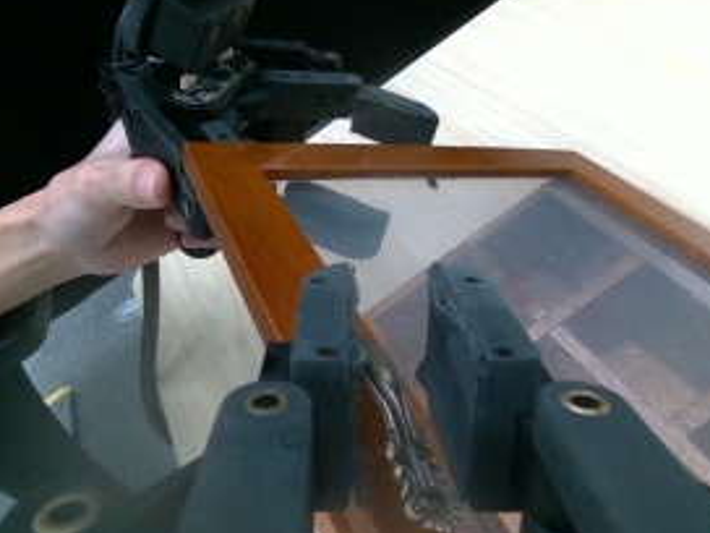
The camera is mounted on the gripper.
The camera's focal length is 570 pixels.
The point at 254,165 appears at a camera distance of 20.8 centimeters.
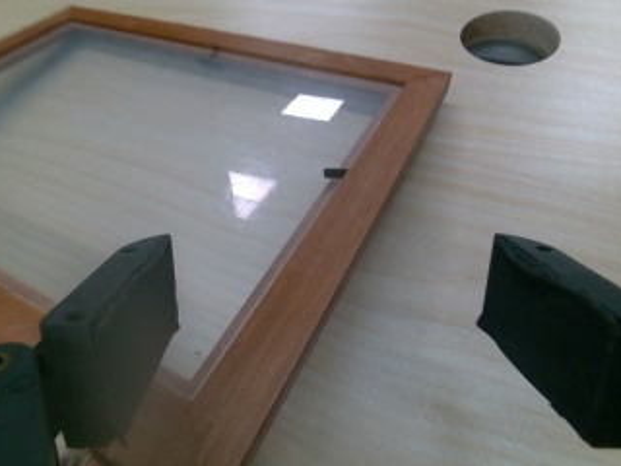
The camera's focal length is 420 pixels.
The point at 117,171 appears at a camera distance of 20.7 centimeters.
